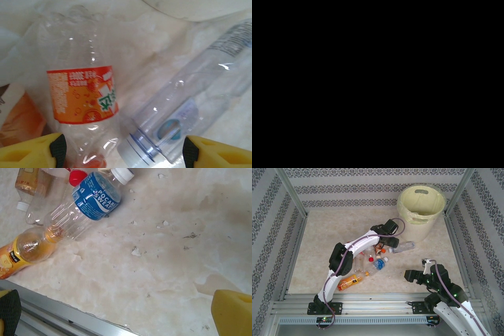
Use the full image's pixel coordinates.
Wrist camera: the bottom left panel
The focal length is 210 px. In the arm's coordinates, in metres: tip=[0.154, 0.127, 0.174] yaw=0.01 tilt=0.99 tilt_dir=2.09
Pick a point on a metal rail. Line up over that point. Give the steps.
Metal rail: pixel (78, 324)
Spot straight below the gripper: (206, 299)
Gap right in the image ≈ -0.193 m
Gap up in the image ≈ -0.035 m
Image right, in the arm's axes = (cos(yaw), sin(yaw)) = (cos(0.01), sin(0.01)) = (1.000, 0.010)
Image up, in the arm's axes = (-sin(yaw), cos(yaw)) = (-0.010, 1.000)
Move = gap right × image right + gap up × image up = -0.193 × (1.000, 0.010) + (-0.035) × (-0.010, 1.000) = (-0.193, -0.037) m
New position = tip + move = (0.154, 0.127) + (-0.193, -0.037) = (-0.039, 0.090) m
Length of the move = √((-0.193)² + (-0.037)²) = 0.197 m
Lined up already (within 0.02 m)? 0.197 ≥ 0.02, so no
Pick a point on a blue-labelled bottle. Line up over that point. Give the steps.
Blue-labelled bottle: pixel (96, 197)
Spot straight below the gripper: (206, 299)
Gap right in the image ≈ -0.111 m
Gap up in the image ≈ 0.134 m
Image right, in the arm's axes = (cos(yaw), sin(yaw)) = (cos(0.01), sin(0.01)) = (1.000, 0.010)
Image up, in the arm's axes = (-sin(yaw), cos(yaw)) = (-0.010, 1.000)
Move = gap right × image right + gap up × image up = -0.111 × (1.000, 0.010) + 0.134 × (-0.010, 1.000) = (-0.112, 0.133) m
New position = tip + move = (0.154, 0.127) + (-0.112, 0.133) = (0.042, 0.260) m
Length of the move = √((-0.112)² + 0.133²) = 0.174 m
Lined up already (within 0.02 m)? 0.174 ≥ 0.02, so no
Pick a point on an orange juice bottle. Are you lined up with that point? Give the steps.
Orange juice bottle: pixel (10, 254)
Spot straight below the gripper: (206, 299)
Gap right in the image ≈ -0.310 m
Gap up in the image ≈ 0.078 m
Image right, in the arm's axes = (cos(yaw), sin(yaw)) = (cos(0.01), sin(0.01)) = (1.000, 0.010)
Image up, in the arm's axes = (-sin(yaw), cos(yaw)) = (-0.010, 1.000)
Move = gap right × image right + gap up × image up = -0.310 × (1.000, 0.010) + 0.078 × (-0.010, 1.000) = (-0.311, 0.075) m
New position = tip + move = (0.154, 0.127) + (-0.311, 0.075) = (-0.157, 0.202) m
Length of the move = √((-0.311)² + 0.075²) = 0.320 m
Lined up (within 0.02 m)? 0.320 ≥ 0.02, so no
